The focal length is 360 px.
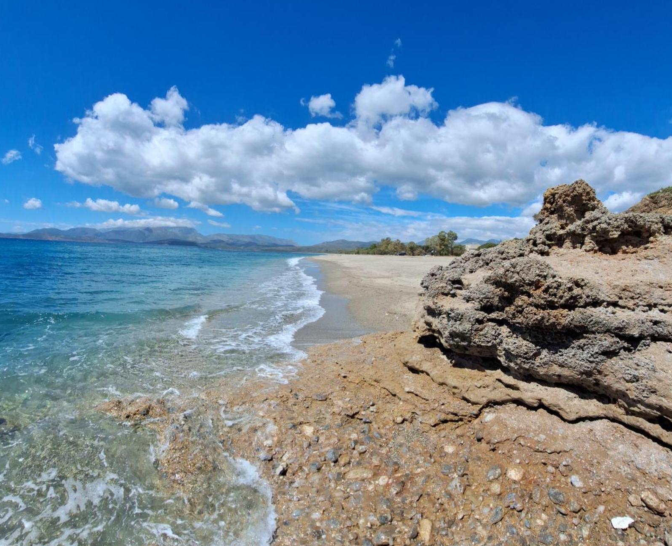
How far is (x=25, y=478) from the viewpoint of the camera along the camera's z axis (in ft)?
18.5

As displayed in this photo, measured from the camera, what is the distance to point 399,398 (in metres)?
7.01

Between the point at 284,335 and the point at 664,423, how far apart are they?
1097 cm

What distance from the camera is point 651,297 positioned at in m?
5.01

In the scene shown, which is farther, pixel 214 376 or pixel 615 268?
pixel 214 376

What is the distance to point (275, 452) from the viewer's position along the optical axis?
5.93 meters

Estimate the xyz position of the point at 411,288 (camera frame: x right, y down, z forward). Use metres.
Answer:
(5.69, 1.21, 26.62)

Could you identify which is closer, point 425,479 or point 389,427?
point 425,479

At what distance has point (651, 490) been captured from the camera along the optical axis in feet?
13.2

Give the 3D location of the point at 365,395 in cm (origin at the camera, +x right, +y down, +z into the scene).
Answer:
(62, 257, 731)

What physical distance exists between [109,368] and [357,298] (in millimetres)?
15280

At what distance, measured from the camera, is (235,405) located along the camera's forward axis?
7.54 metres

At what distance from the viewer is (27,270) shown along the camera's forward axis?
3748 cm

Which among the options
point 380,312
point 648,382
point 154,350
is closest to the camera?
point 648,382

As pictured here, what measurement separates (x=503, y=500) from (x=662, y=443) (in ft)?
7.06

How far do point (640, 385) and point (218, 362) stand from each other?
9413 mm

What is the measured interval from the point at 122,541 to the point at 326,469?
2724mm

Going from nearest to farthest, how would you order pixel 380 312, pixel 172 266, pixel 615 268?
pixel 615 268, pixel 380 312, pixel 172 266

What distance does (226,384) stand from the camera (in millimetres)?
8693

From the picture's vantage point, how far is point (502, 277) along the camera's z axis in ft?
20.0

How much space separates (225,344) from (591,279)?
417 inches

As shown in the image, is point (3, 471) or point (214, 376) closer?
point (3, 471)

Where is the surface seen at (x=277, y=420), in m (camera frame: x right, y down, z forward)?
(-1.12, 2.85, 6.78)
